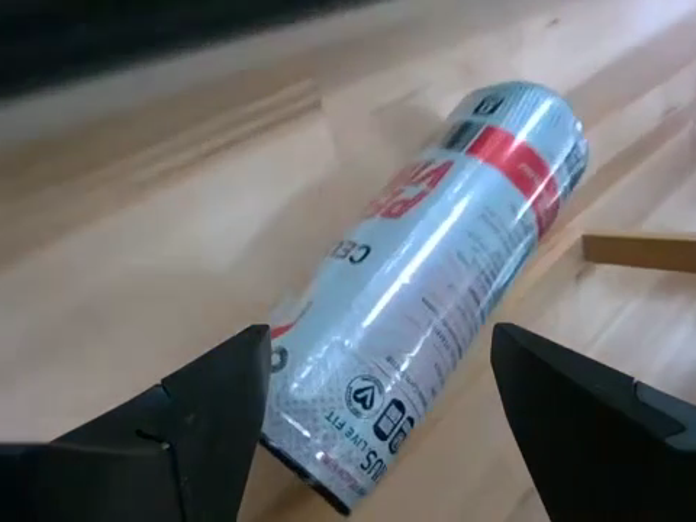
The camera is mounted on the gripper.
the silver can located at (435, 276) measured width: 4.8 cm.
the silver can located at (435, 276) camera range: 13.2 cm.
